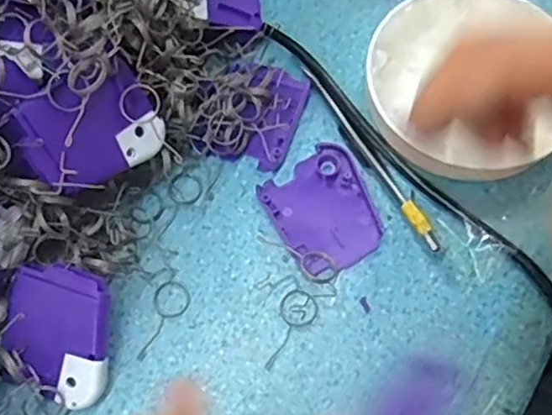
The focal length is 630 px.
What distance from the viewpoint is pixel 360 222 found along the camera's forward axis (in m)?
0.32

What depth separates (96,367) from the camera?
290 mm

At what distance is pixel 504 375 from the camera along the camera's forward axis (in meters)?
0.30

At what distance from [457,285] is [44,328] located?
7.82 inches

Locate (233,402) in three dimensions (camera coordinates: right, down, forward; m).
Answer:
(-0.020, 0.092, 0.299)

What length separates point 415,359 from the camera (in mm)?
306

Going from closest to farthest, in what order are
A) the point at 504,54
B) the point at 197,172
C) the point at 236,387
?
the point at 504,54, the point at 236,387, the point at 197,172

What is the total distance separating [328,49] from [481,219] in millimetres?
129

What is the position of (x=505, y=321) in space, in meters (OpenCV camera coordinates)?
(0.110, 0.054, 0.310)

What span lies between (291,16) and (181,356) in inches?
8.08

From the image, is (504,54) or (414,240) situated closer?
(504,54)

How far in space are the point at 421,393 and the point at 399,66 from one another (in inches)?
6.67

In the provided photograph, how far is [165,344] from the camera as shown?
30.9cm

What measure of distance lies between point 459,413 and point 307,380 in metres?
0.07

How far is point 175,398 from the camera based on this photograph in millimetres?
187

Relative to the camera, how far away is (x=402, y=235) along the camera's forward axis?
323 millimetres

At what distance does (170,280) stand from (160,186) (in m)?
0.05

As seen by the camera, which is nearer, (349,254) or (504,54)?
(504,54)

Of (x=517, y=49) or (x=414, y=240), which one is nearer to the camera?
(x=517, y=49)

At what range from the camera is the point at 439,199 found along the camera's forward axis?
32.5 centimetres

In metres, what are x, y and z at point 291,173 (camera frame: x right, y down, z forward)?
(0.008, -0.018, 0.338)

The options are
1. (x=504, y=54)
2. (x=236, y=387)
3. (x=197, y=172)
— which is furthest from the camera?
(x=197, y=172)

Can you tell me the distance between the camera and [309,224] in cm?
32.5
